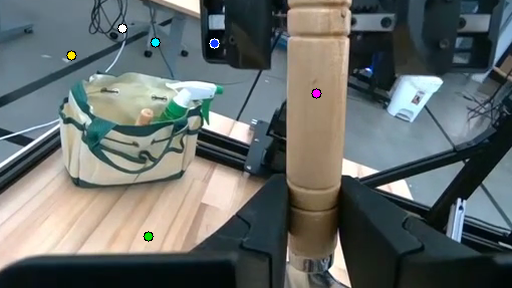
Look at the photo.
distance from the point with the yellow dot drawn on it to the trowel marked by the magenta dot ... 2.92 m
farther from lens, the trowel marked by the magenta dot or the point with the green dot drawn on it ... the point with the green dot drawn on it
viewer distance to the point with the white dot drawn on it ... 3.10 m
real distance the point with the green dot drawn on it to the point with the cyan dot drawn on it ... 3.03 m
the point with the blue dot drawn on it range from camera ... 0.23 m
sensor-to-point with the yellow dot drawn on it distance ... 2.56 m
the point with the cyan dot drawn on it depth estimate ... 3.18 m
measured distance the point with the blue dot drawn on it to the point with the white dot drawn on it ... 3.27 m
